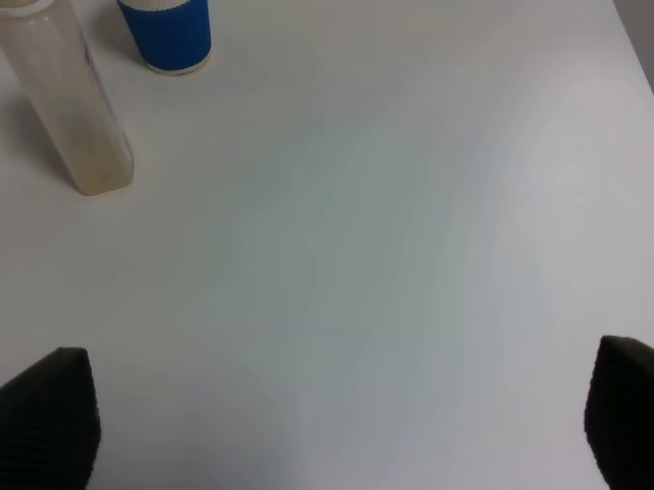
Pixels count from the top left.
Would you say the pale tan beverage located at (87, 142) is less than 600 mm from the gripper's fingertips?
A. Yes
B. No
A.
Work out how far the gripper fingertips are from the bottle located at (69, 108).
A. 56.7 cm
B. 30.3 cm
B.
